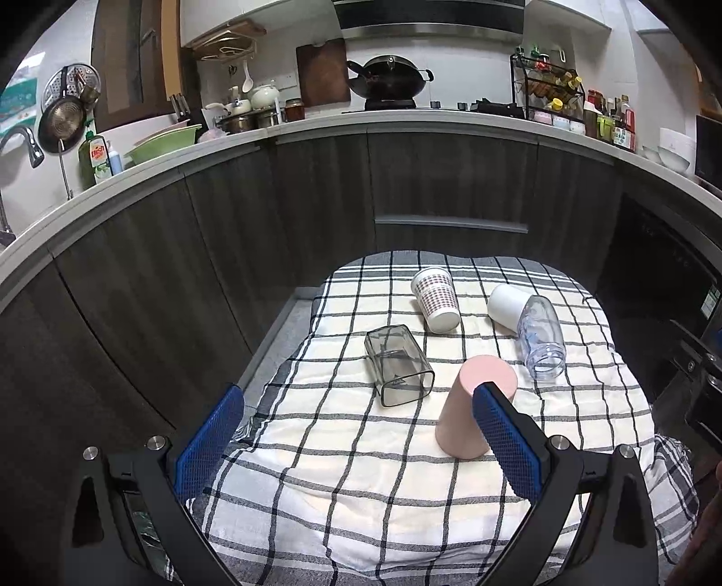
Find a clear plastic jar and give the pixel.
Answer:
(542,341)

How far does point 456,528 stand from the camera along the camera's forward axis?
0.652 ft

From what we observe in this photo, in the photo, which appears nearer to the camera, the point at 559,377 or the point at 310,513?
the point at 310,513

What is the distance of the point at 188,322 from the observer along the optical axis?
64.1 centimetres

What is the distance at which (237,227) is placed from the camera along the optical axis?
0.81 m

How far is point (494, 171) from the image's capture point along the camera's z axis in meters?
0.80

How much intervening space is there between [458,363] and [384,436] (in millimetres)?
155

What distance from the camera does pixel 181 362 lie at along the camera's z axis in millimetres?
615

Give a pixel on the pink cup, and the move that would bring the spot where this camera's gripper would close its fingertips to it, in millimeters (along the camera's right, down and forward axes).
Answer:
[460,413], offset (96, 66, 103)

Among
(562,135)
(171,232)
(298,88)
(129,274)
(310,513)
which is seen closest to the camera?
(310,513)

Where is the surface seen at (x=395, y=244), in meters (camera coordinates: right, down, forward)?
(0.148, -0.241, 1.069)

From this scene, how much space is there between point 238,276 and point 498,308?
77.5cm

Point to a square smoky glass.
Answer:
[397, 365]

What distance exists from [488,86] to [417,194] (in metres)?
0.86

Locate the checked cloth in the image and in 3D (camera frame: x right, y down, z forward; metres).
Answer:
(343,478), at (-0.016, 0.188, 0.260)

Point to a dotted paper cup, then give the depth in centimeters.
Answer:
[436, 300], 41.6 centimeters

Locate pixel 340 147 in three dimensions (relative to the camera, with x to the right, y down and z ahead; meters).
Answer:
(-0.062, -0.562, 0.864)

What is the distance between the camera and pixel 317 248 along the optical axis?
3.787ft

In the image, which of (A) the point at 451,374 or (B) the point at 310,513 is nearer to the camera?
(B) the point at 310,513

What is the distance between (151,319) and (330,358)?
1.487 feet

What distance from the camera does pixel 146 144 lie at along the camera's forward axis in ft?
2.11

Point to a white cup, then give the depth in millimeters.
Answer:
(508, 304), 390 millimeters

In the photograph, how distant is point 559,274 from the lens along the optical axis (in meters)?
0.53
